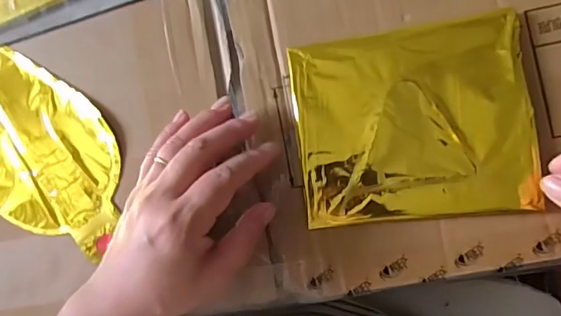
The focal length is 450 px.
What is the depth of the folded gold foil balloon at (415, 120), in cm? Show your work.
Endpoints: (298, 141), (534, 110)
True size ≈ 16.3 cm
Size in the image = √((534 - 298)² + (141 - 110)²) = 238 px
Distance = focal length · true size / size in the image = 450 · 16.3 / 238 = 30.8 cm
